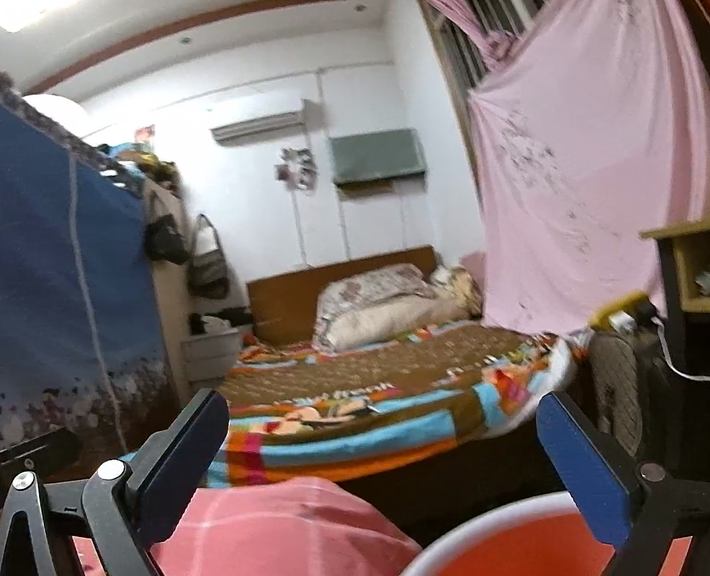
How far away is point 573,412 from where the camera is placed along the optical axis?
0.282 feet

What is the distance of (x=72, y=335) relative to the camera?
1.035 meters

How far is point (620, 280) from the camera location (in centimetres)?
96.3

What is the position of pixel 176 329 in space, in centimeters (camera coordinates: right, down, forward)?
(-115.7, 26.8, 219.0)

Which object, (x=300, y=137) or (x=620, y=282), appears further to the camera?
(x=300, y=137)

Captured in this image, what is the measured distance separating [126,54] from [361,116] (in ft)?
7.517

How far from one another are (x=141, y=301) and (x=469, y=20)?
222.8 cm

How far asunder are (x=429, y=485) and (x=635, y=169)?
1015 mm

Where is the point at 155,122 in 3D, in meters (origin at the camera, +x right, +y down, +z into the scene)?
(-1.795, -1.451, 2.693)

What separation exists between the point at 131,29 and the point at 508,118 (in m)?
3.130

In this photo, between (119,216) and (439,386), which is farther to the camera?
(119,216)

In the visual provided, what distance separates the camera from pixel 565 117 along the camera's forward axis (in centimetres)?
107.7

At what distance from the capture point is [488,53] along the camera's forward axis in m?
1.426

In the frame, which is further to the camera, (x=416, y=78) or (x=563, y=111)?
(x=416, y=78)

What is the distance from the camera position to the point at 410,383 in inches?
44.61

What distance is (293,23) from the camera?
2647mm

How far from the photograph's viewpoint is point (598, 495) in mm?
63
